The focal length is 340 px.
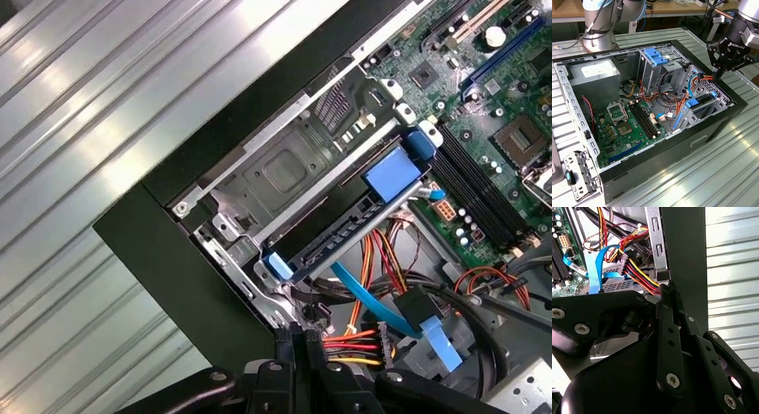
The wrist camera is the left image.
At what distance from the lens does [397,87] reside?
190 mm

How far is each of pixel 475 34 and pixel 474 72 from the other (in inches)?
1.47

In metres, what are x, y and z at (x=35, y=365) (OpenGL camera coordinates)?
(-0.251, -0.160, -0.352)

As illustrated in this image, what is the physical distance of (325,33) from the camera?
0.576 ft

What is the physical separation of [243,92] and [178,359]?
29.1cm

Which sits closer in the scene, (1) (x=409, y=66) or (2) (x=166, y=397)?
(2) (x=166, y=397)

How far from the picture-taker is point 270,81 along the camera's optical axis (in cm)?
17.6

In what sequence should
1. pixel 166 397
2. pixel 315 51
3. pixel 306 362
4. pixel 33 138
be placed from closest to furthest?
pixel 166 397 → pixel 306 362 → pixel 315 51 → pixel 33 138

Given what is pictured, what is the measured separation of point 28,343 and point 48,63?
0.291 m

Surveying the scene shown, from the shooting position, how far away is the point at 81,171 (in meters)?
0.351

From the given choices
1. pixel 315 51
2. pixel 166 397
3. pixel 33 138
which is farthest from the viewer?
pixel 33 138

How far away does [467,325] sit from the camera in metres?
0.290

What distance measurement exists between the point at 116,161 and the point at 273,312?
0.258m

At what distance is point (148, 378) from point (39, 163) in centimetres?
25.0

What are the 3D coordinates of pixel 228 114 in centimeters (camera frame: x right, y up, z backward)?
(-2.4, 5.0, -17.6)

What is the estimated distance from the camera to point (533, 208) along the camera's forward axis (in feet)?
1.089

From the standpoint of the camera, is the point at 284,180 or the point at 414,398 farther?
the point at 284,180

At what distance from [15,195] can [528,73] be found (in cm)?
53.2

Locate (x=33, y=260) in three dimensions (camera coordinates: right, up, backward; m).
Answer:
(-0.253, -0.052, -0.352)

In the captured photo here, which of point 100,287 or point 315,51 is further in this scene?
point 100,287

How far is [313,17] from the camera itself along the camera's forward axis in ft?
1.149

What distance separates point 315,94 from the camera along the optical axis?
182mm

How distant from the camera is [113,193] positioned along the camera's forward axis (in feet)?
1.155
